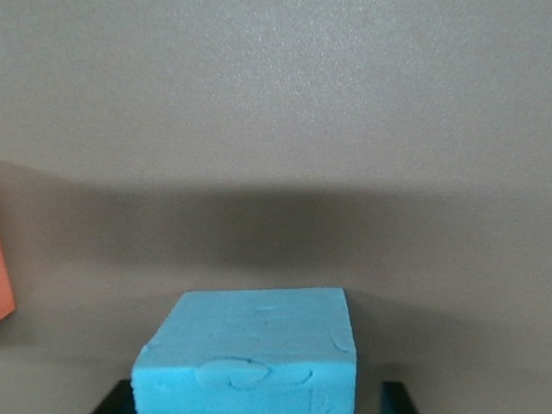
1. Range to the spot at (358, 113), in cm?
15.8 centimetres
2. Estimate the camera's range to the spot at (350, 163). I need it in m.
0.161 metres
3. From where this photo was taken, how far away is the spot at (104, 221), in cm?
17.1 centimetres
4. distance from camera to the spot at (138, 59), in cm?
16.0 centimetres
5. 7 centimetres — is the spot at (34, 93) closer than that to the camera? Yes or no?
no
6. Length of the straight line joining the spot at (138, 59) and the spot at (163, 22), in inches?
0.6 inches
